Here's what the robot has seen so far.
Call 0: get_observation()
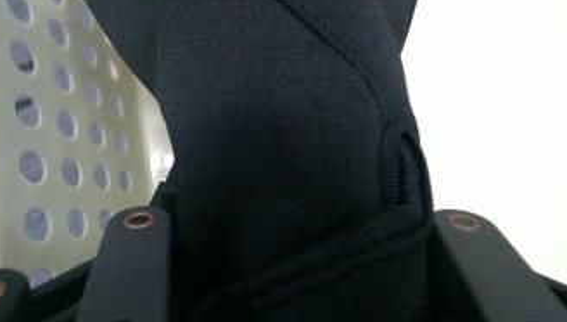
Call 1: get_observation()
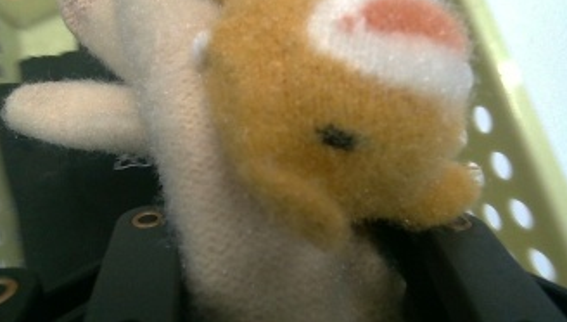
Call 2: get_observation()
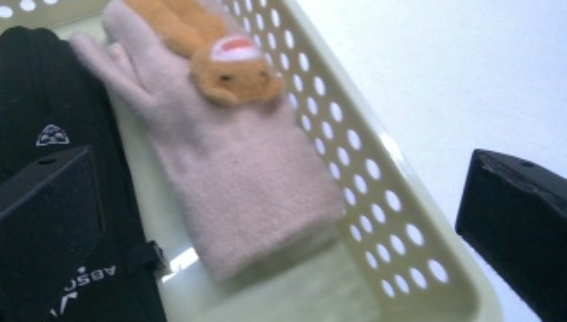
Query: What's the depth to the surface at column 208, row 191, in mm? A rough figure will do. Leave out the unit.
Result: 178
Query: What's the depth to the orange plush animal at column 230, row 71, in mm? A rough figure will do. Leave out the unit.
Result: 182
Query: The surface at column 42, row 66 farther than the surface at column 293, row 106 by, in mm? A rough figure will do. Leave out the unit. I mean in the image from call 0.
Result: 32
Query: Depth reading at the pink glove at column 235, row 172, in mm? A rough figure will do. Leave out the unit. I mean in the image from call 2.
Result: 179
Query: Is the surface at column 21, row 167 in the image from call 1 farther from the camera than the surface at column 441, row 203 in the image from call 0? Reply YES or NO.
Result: YES
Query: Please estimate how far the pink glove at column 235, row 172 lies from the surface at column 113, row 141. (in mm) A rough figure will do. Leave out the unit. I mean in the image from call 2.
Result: 77
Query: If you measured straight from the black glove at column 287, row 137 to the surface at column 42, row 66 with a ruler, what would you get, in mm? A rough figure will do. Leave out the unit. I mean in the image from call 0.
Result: 77
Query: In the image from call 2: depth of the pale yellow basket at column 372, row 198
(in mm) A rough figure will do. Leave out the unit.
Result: 173
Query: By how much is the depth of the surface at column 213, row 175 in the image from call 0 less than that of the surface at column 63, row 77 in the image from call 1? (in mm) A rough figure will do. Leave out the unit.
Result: 102
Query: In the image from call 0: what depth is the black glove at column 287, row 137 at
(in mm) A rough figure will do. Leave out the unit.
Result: 67
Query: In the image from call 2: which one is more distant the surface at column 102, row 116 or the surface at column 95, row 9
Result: surface at column 95, row 9
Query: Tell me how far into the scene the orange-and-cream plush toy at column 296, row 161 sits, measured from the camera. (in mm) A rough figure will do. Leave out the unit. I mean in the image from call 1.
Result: 64
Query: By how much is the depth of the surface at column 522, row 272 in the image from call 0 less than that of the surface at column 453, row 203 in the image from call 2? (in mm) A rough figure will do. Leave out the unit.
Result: 165
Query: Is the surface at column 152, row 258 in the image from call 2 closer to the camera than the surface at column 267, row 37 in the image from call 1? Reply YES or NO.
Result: NO
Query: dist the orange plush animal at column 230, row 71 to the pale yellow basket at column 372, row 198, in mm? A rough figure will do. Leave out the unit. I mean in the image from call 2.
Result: 90
